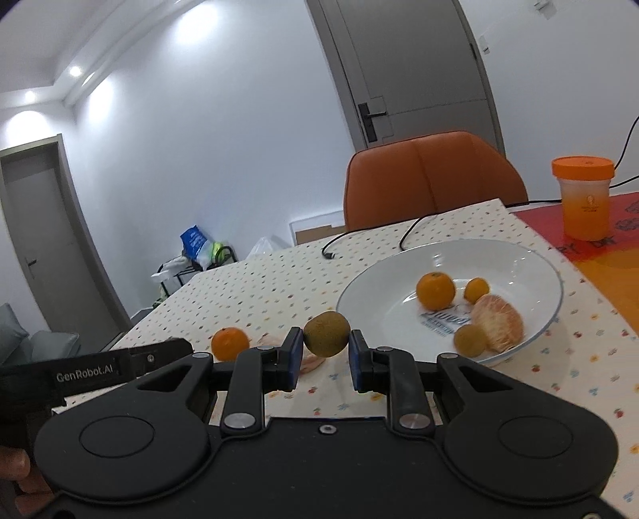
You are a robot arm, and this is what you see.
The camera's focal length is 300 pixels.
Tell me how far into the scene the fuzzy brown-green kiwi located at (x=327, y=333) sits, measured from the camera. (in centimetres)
I'd say 12.6 cm.
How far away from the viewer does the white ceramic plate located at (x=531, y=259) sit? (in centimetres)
That's 24.5 cm.
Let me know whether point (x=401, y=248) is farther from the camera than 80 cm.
no
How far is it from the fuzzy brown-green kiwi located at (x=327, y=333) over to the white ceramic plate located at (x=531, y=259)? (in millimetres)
About 236 mm, straight-line.
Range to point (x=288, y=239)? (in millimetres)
Looks like 1955 mm.
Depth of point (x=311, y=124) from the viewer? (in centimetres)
Close to 163.7 cm.
